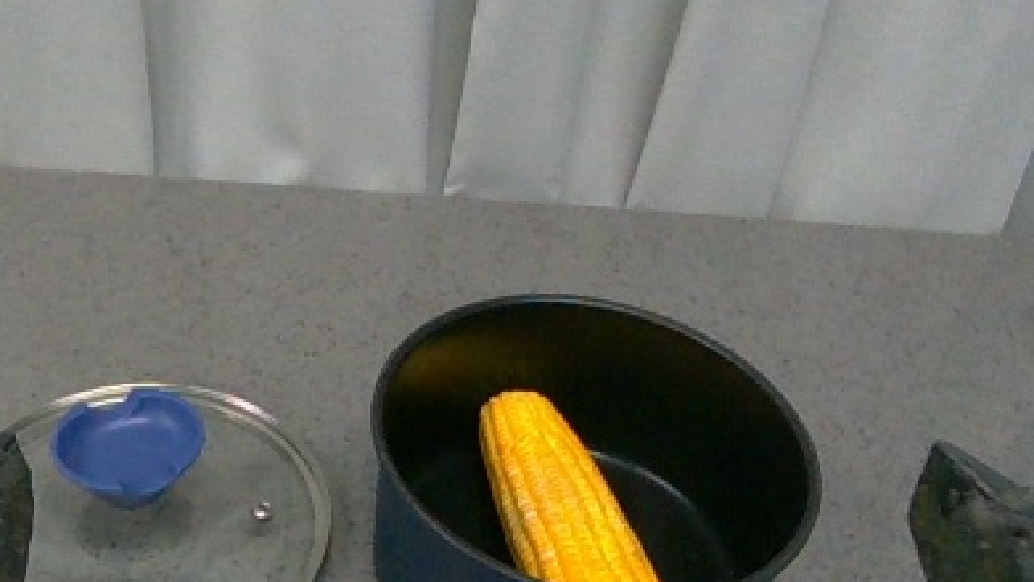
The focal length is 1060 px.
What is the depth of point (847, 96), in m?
0.679
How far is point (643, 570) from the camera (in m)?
0.380
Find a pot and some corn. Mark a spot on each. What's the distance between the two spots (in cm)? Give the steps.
Pot: pixel (704, 456), depth ≈ 46.2 cm
Corn: pixel (564, 522), depth ≈ 39.6 cm
Gap across the image ≈ 7.5 cm
Depth gap = 46.2 - 39.6 = 6.6 cm
Total distance = √(gap across the image² + depth gap²) = √(7.5² + 6.6²) = 10.0 cm
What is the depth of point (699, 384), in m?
0.453
